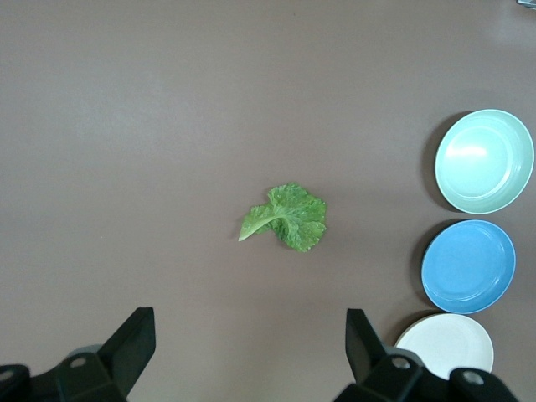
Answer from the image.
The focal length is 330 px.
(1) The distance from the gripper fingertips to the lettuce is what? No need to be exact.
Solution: I estimate 438mm.
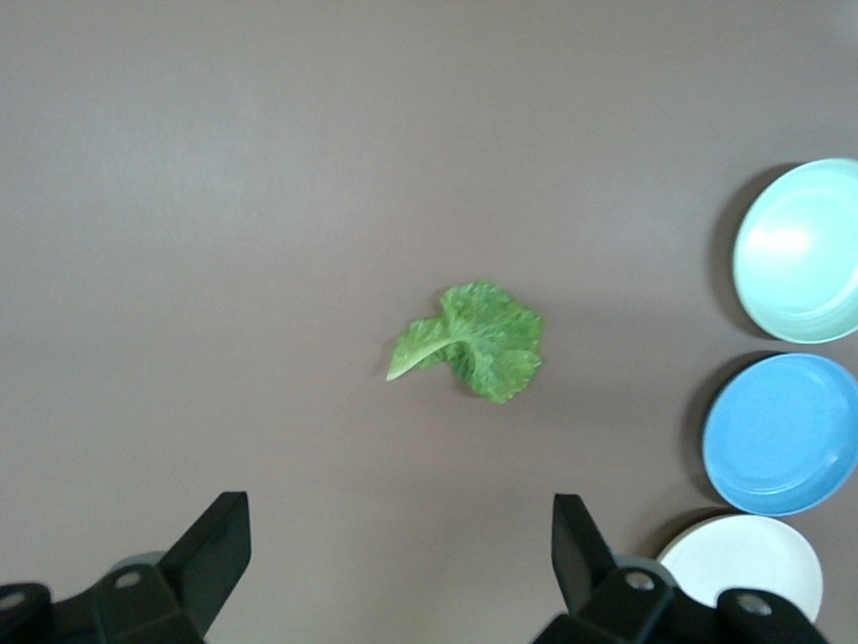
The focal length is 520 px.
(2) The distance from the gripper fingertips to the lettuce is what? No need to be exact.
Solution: I estimate 386mm.
